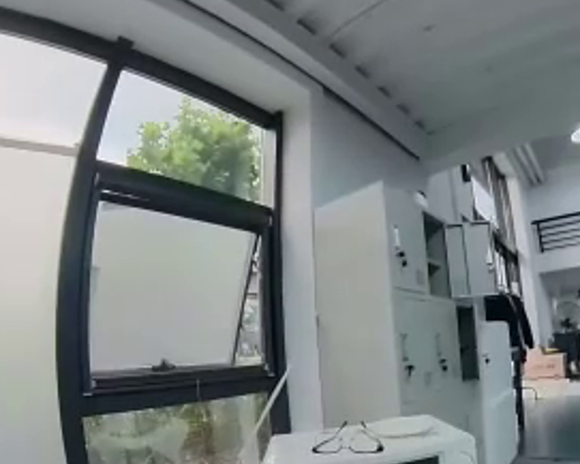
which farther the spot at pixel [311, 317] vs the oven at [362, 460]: the spot at pixel [311, 317]
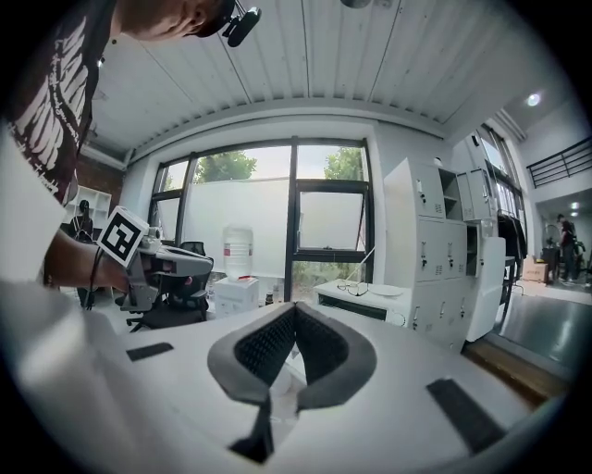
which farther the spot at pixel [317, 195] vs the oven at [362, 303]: the spot at pixel [317, 195]
